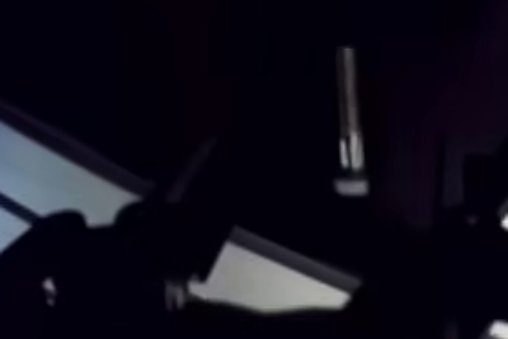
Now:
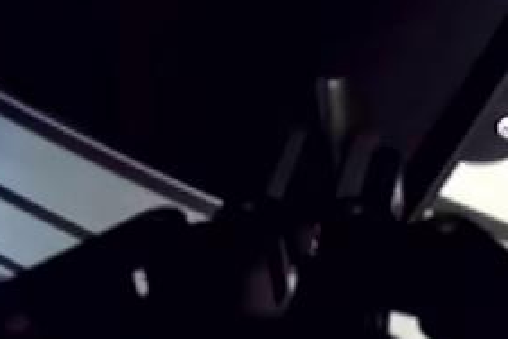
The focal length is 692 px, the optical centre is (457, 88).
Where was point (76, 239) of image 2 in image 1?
hidden
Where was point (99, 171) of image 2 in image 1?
[118, 192]
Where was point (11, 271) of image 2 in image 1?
hidden
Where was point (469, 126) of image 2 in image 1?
out of view
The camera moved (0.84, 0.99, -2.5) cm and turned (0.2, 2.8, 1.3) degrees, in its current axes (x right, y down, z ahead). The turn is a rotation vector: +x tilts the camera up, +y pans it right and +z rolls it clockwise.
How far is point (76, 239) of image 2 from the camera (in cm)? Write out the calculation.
In image 1: hidden, so can't triangulate
Estimated depth ≈ 28.1 cm
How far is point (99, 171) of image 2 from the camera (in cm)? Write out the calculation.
In image 1: (118, 192)
Lens distortion: too large to triangulate
Estimated depth ≈ 26.2 cm
